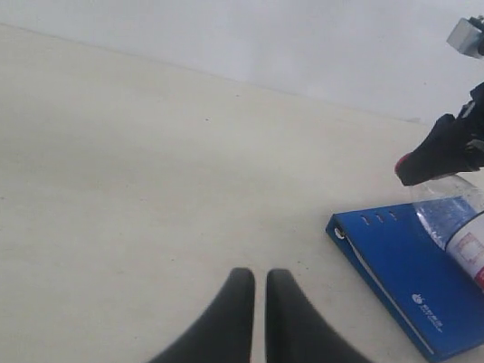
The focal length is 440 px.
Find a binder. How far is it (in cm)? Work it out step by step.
Position in the image: (437, 303)
Opposite edges: (362, 210), (472, 348)
Apparent size = √((472 - 362)² + (348 - 210)²) = 176 px
True size ≈ 15.4 cm
Distance from the camera = focal length · true size / apparent size = 440 · 15.4 / 176 = 38.5 cm
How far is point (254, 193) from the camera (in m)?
0.459
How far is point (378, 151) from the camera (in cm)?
61.6
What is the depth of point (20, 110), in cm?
46.2
